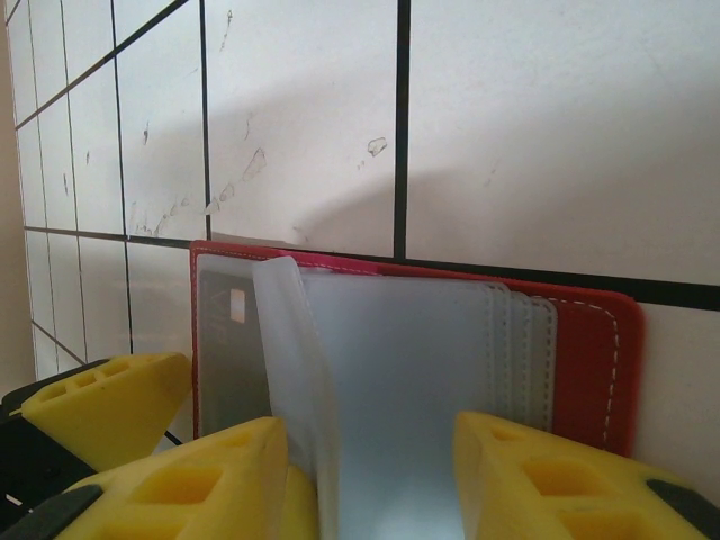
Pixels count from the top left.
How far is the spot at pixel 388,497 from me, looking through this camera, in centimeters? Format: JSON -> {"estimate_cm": 11.4}
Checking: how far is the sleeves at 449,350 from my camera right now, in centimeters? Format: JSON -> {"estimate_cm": 9.8}
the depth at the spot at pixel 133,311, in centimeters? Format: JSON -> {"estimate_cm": 25.1}
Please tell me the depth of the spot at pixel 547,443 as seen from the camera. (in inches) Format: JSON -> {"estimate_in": 2.9}
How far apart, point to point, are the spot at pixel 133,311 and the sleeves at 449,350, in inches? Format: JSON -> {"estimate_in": 8.4}
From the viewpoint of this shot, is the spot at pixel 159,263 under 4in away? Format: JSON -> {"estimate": false}
